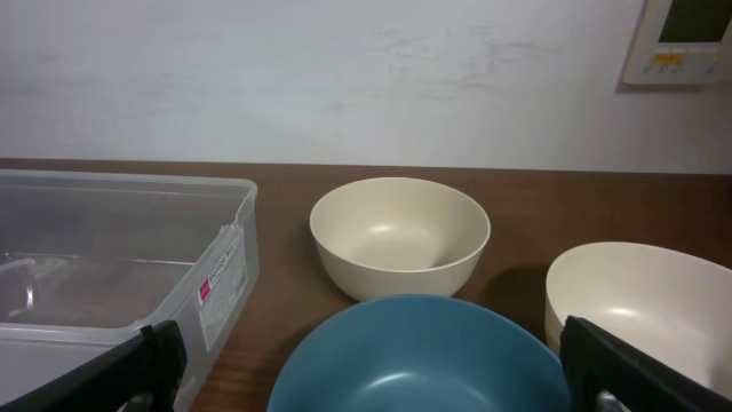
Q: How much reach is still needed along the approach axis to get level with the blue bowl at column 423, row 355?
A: 124 millimeters
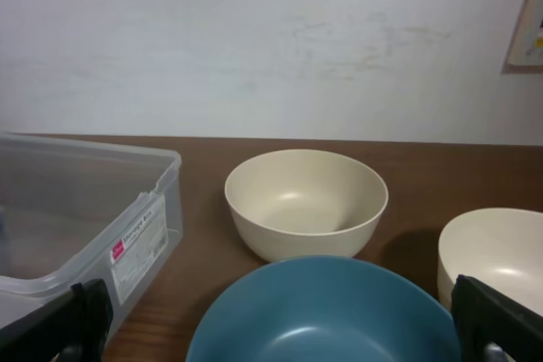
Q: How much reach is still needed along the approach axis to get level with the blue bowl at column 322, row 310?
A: 124 millimeters
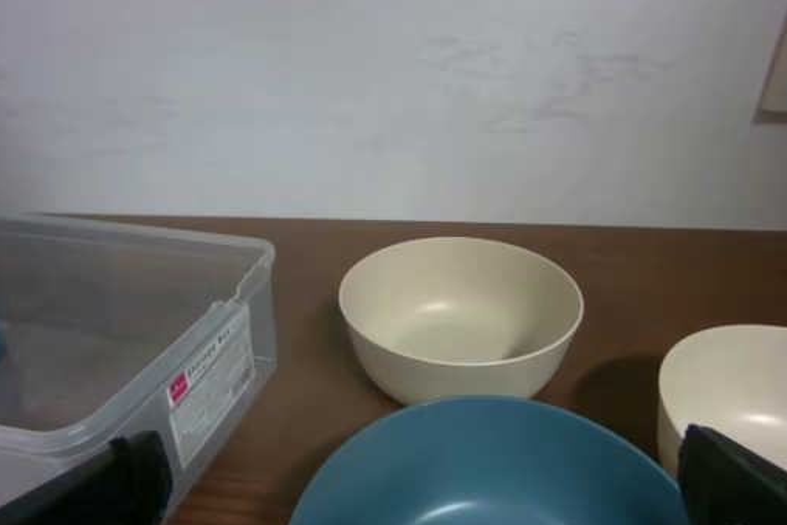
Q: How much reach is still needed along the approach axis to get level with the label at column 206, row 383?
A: 149 millimeters
